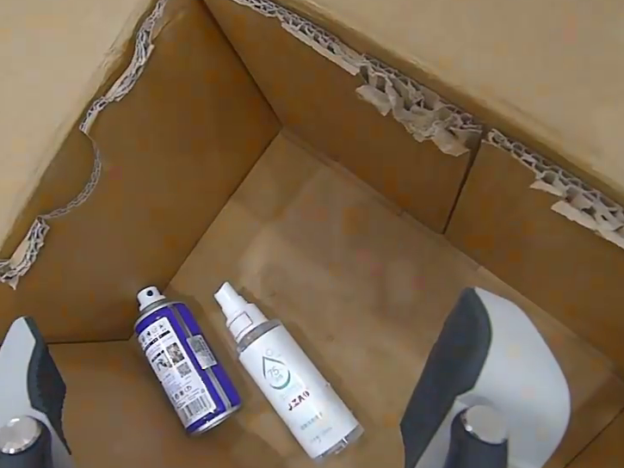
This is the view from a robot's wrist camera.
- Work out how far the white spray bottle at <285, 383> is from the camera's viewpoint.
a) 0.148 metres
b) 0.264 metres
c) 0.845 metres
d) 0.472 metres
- b)
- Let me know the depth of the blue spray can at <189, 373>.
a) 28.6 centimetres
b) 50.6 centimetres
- a)
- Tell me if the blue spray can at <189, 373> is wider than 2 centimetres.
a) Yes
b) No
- a)
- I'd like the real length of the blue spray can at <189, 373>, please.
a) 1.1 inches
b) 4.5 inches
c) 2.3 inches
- b)
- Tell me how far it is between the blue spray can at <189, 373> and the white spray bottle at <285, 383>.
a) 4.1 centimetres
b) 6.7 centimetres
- b)
